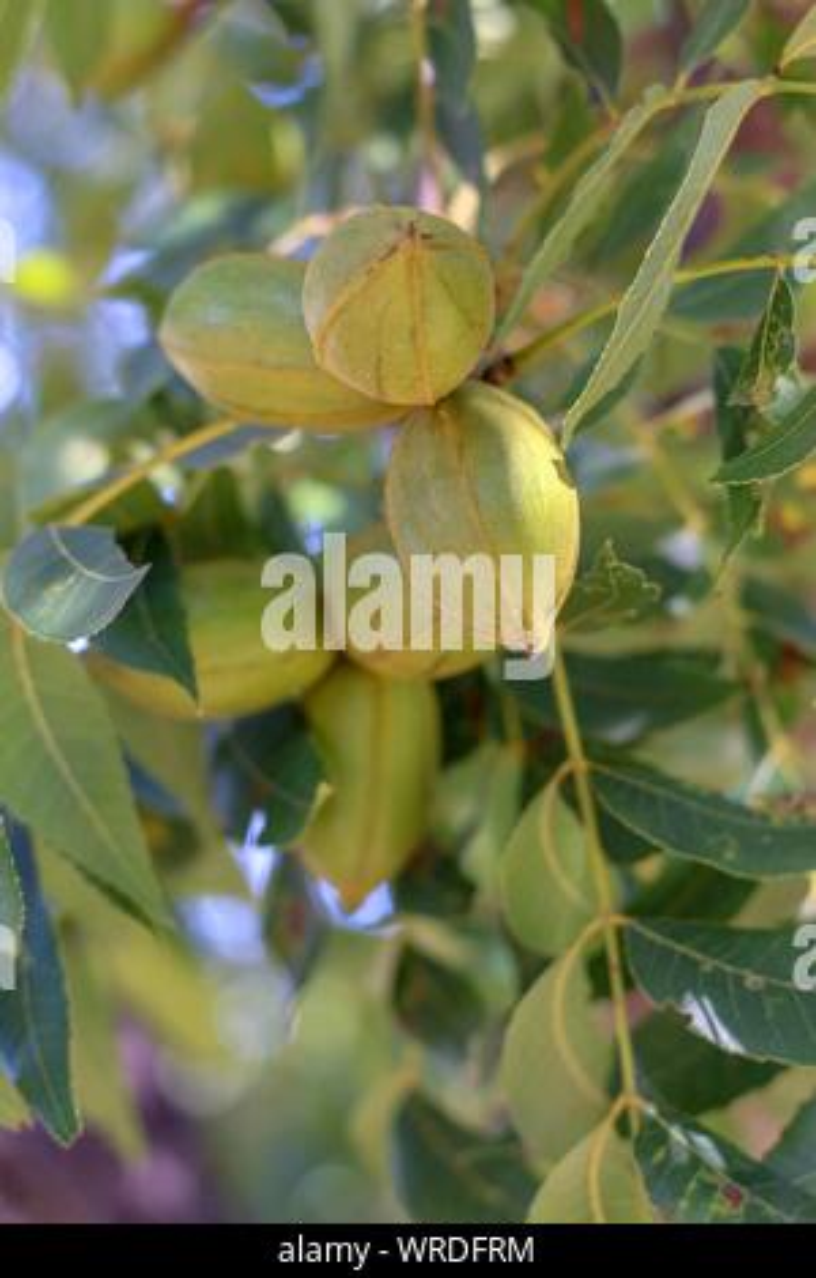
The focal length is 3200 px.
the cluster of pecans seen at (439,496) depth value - 0.495m
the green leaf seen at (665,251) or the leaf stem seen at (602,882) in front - the green leaf
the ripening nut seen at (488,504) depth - 0.490m
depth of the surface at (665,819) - 0.557m
